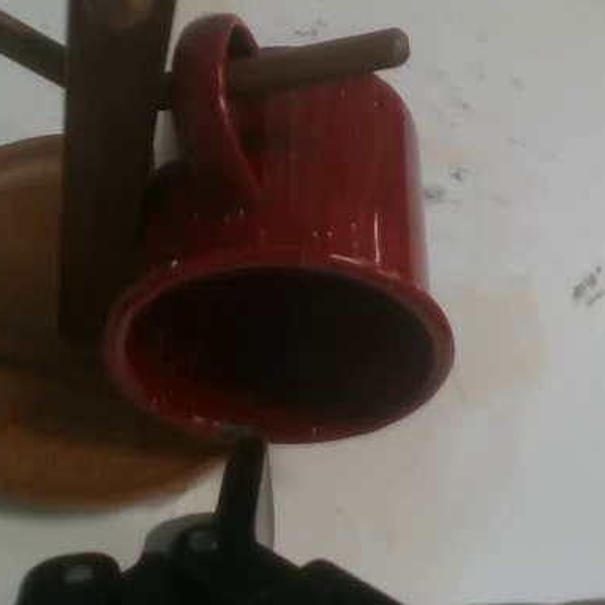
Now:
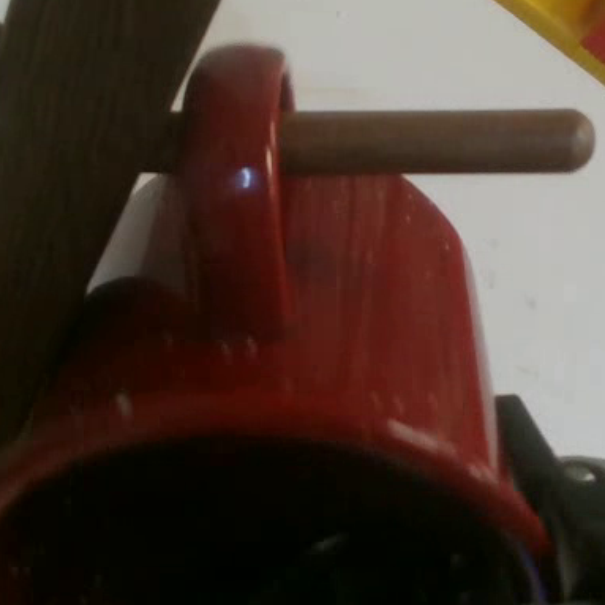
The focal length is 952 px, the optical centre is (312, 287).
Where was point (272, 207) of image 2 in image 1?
[227, 128]
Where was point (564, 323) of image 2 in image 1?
[549, 94]
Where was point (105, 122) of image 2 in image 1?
[129, 93]
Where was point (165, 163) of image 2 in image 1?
[167, 105]
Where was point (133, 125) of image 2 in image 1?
[145, 91]
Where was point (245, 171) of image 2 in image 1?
[208, 106]
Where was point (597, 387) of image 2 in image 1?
[579, 144]
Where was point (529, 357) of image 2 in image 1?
[518, 131]
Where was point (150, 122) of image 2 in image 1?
[153, 87]
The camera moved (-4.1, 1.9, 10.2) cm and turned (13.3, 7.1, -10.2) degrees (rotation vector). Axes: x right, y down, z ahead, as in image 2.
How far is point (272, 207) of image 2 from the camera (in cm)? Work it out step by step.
In image 1: (227, 128)
Lens distortion: small
With the camera's turn undone = (227, 128) rotated by (-13.3, -7.1, 10.2) degrees = (118, 326)
Disparity in x = 118 - 272 = -154 px
Pixels from centre = 118 - 312 = -194 px
Depth = (focal length * move right - pixels from centre * move ahead) / disparity = (952 * (-4.1) - (-194) * 10.2) / (-154) = (-3903.2 - (-1978.8)) / (-154) = -1924.4 / (-154) = 12.5 cm
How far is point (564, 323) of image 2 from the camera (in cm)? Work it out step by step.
In image 1: (549, 94)
Lens distortion: small
With the camera's turn undone = (549, 94) rotated by (-13.3, -7.1, 10.2) degrees = (434, 351)
Disparity in x = 434 - 564 = -130 px
Pixels from centre = 434 - 312 = 122 px
Depth = (focal length * move right - pixels from centre * move ahead) / disparity = (952 * (-4.1) - 122 * 10.2) / (-130) = (-3903.2 - 1244.4) / (-130) = -5147.6 / (-130) = 39.6 cm
